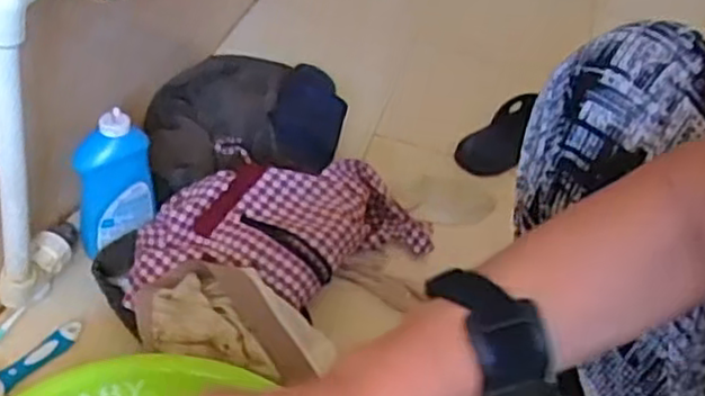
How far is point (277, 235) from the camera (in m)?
0.815
